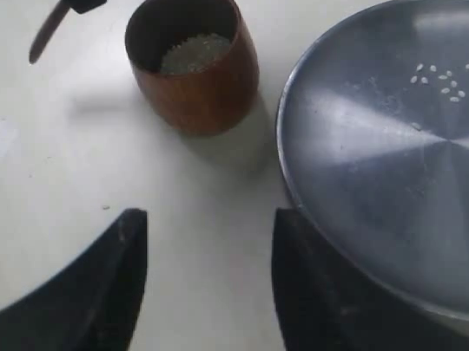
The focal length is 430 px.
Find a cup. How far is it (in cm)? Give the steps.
Pixel: (202, 101)
Edges: (138, 83), (250, 37)
Apparent size = sqrt((250 - 138)^2 + (83 - 37)^2) = 121 px
Actual size ≈ 6.7 cm
Distance from the camera = focal length * actual size / apparent size = 430 * 6.7 / 121 = 23.8 cm
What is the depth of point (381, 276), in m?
0.225
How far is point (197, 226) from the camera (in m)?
0.262
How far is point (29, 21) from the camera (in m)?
0.370
